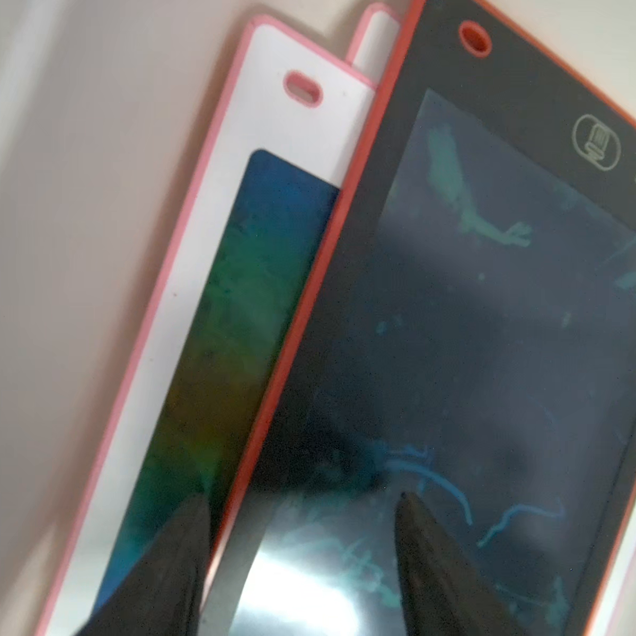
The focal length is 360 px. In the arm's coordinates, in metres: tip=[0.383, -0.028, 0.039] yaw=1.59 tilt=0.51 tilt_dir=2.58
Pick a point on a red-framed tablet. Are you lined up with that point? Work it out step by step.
Red-framed tablet: pixel (488, 336)
Where the gripper would land: (292, 512)
Gap right in the picture ≈ 0.061 m
Gap up in the picture ≈ 0.043 m
Picture right, in the arm's axes = (cos(yaw), sin(yaw)) = (cos(1.59), sin(1.59)) = (-0.019, 1.000)
Picture up, in the arm's axes = (-sin(yaw), cos(yaw)) = (-1.000, -0.019)
Move = gap right × picture right + gap up × picture up = 0.061 × (-0.019, 1.000) + 0.043 × (-1.000, -0.019) = (-0.044, 0.060) m
New position = tip + move = (0.383, -0.028) + (-0.044, 0.060) = (0.339, 0.032) m
Length of the move = √((-0.044)² + 0.060²) = 0.074 m
Lined up (within 0.02 m)? 0.074 ≥ 0.02, so no
